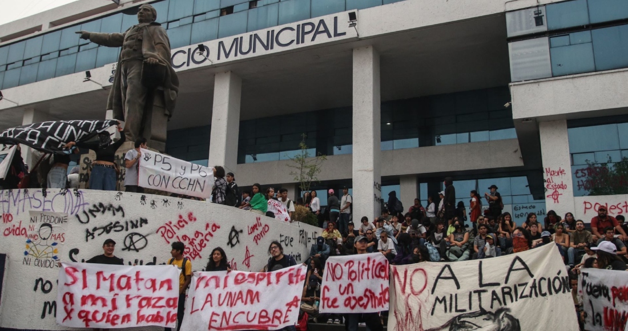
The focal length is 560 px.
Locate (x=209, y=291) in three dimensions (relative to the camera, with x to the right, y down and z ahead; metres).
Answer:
(-1.40, 1.70, 7.59)

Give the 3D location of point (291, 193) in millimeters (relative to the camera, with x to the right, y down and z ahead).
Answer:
(-969, 1215, 24188)

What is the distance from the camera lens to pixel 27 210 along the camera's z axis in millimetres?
8219

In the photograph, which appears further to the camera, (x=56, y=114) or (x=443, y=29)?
(x=56, y=114)

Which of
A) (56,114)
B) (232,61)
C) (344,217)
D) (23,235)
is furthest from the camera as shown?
(56,114)

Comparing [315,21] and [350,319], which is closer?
[350,319]

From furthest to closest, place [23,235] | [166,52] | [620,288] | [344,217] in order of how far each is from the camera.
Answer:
[344,217]
[166,52]
[23,235]
[620,288]

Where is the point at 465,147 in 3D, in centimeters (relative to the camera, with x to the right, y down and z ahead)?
(579, -69, 2159)

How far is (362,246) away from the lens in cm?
837

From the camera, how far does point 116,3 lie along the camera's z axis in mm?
26047

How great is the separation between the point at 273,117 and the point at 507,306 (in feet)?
67.2

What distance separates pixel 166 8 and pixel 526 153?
15.2 meters

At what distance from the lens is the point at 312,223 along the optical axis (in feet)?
49.2

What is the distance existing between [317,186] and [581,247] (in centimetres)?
1405

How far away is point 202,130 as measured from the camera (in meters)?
28.0

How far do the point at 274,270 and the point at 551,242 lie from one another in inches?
146

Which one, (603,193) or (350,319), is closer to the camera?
(350,319)

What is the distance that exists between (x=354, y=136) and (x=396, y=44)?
11.4ft

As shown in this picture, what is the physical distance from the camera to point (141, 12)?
10711mm

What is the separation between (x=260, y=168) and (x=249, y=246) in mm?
14822

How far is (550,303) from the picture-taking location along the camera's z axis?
675 cm

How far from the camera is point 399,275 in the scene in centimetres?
771

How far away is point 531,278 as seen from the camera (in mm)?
6965
